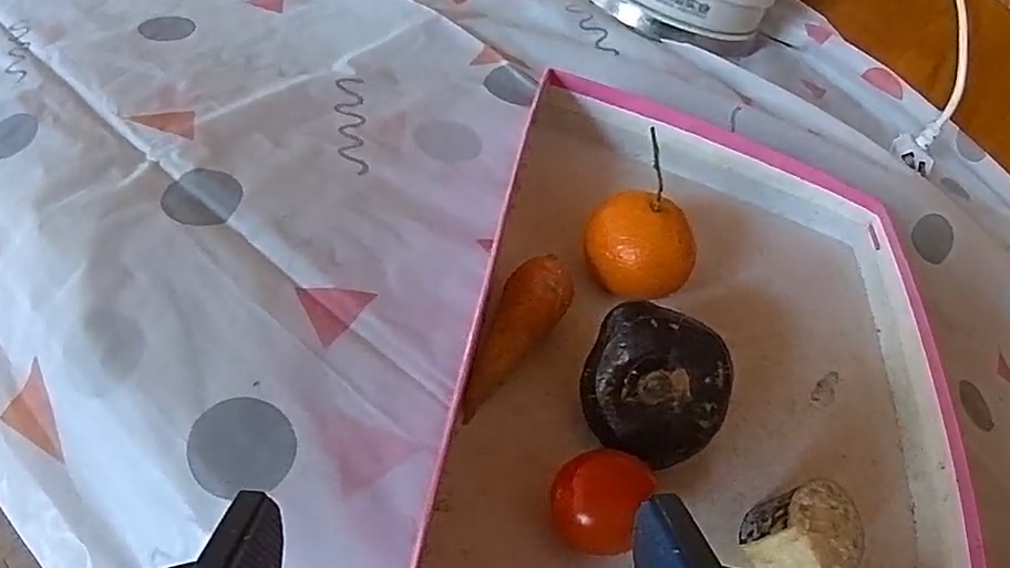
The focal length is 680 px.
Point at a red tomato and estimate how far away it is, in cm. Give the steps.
Location: (600, 502)
Opposite edges: (574, 550), (618, 450)
Span in the image = sqrt((618 - 574)^2 + (550 - 450)^2) = 109 px
Actual span: about 2.9 cm
Distance = focal length * actual span / span in the image = 680 * 2.9 / 109 = 18.1 cm
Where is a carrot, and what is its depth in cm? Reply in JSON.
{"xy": [517, 328], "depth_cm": 20.7}
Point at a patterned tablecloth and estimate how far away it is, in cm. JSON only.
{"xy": [152, 128], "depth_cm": 25.3}
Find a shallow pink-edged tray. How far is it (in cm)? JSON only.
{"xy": [921, 352], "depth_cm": 23.7}
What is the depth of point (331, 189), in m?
0.253
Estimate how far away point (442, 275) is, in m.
0.237
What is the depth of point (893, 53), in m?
0.445
